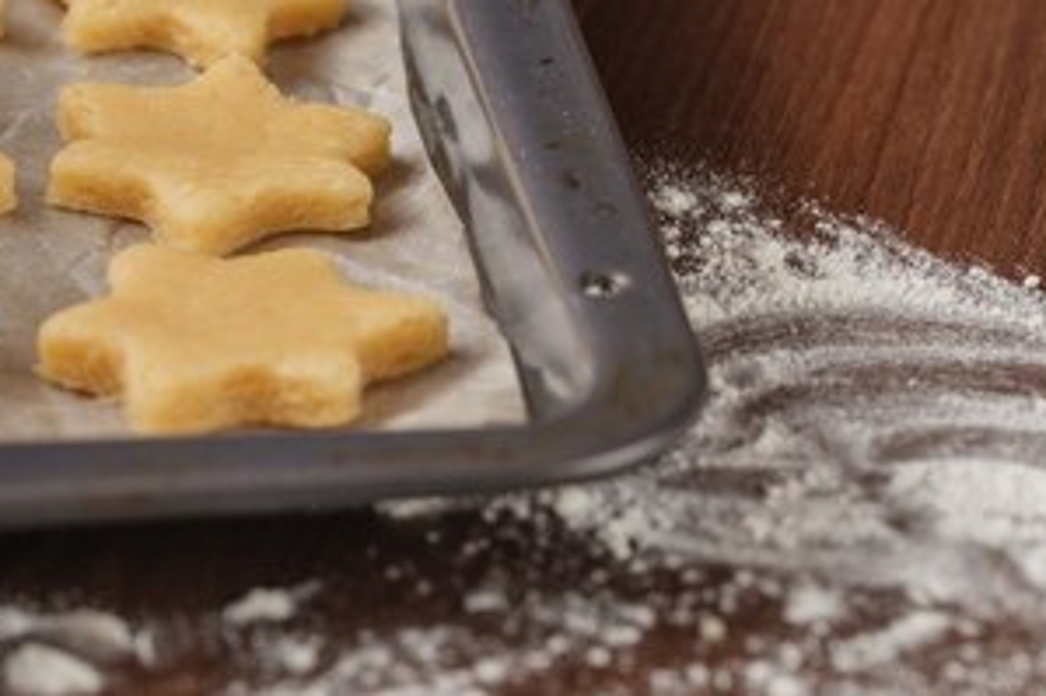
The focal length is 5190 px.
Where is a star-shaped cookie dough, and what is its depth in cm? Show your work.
Location: (236, 341)
Edge pixels: (40, 344), (449, 337)
Apparent size = √((449 − 40)² + (344 − 337)²) = 409 px
Real size ≈ 6.3 cm
Depth = focal length × real size / apparent size = 5190 × 6.3 / 409 = 79.9 cm
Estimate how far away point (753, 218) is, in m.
0.851
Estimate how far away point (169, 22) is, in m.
0.890
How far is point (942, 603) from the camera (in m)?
0.760
